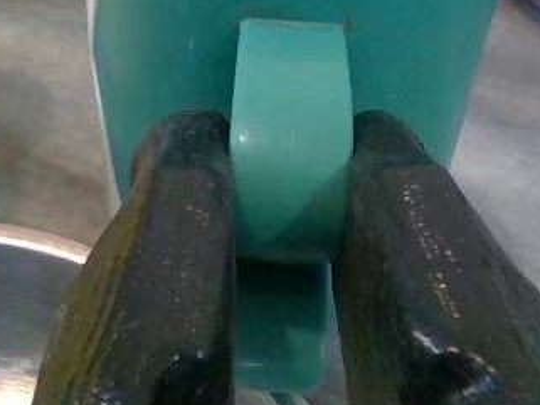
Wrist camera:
Can you measure the spot at pixel column 211, row 299 to the spot at pixel column 185, row 262? In millimeters, please.
5
Distance of the spot at pixel column 345, row 268 from camera < 200 millimeters? True or false?
True.
is the spot at pixel column 152, row 279 closer than 30 millimeters to the camera
True or false?
False.
How much distance separates the camera from the spot at pixel column 185, row 262? In millimeters, please.
64
Which of these is closer to the viewer: the spot at pixel column 14, row 111 or the spot at pixel column 290, row 63?
spot at pixel column 290, row 63
depth from camera for the spot at pixel column 211, row 299
In millimeters, please.
62
Tell me if the spot at pixel column 216, row 57 is beyond 80 millimeters from the camera. True or false?
True.
